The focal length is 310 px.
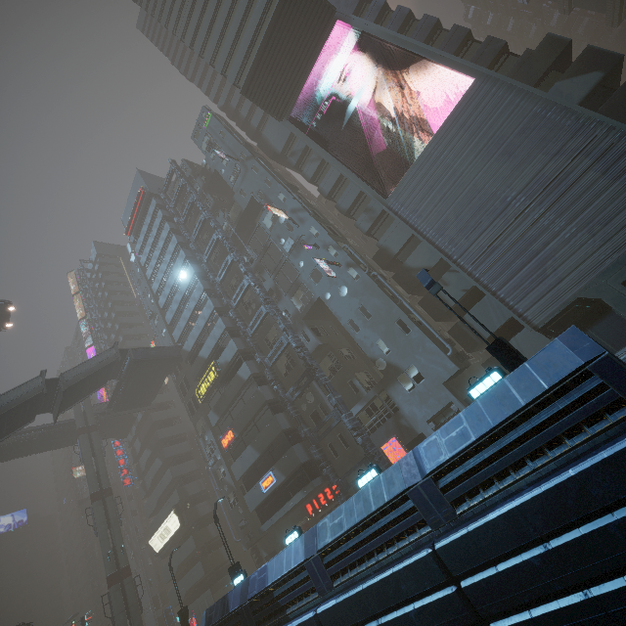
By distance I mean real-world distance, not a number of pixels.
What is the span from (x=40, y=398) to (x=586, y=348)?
39322mm

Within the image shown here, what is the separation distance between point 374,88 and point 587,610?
50.1 meters

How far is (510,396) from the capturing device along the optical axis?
26.8ft

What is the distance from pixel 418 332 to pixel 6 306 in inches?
1647

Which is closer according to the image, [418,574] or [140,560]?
[418,574]

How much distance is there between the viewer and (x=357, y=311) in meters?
25.2

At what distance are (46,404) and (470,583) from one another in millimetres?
37135

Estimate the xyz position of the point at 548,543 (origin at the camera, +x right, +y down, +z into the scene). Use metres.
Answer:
(5.30, 5.19, 7.06)

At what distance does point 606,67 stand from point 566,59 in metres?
2.98

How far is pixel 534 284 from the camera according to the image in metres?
16.4

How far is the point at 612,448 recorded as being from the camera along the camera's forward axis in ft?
21.0

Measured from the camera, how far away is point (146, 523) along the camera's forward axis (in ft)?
198

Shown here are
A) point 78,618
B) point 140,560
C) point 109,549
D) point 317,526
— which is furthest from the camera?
point 78,618

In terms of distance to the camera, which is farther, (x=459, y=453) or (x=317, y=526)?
(x=317, y=526)

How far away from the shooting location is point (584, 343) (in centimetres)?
738

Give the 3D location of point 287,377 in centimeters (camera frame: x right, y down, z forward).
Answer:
(-251, 620, 3030)

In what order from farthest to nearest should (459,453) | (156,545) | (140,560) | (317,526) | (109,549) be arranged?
(140,560)
(156,545)
(109,549)
(317,526)
(459,453)

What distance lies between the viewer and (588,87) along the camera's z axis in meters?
17.5

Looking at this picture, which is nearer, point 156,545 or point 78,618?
point 156,545

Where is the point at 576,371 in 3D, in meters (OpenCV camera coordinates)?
(6.03, 1.33, 7.16)

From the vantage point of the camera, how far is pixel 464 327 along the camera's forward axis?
21.4m

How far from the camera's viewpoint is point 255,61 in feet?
89.5

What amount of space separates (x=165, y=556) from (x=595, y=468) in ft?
186
